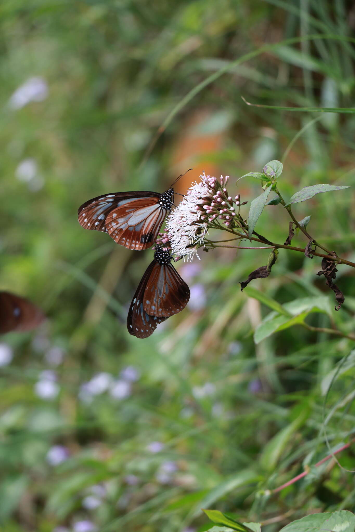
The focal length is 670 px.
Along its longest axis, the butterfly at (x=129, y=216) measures 5.8 centimetres.
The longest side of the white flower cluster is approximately 4.6 centimetres.
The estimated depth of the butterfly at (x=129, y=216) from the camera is 42.2 centimetres.
